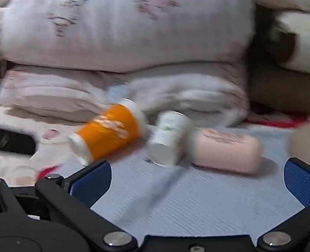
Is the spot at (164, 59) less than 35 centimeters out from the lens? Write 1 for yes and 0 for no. 0
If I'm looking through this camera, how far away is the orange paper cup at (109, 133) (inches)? 18.7 inches.
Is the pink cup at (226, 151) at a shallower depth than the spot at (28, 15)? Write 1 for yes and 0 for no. 1
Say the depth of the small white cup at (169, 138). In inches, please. 17.3 inches.
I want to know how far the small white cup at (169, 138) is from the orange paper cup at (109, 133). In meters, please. 0.111 meters.
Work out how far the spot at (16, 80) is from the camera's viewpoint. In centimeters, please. 63.0 centimeters.
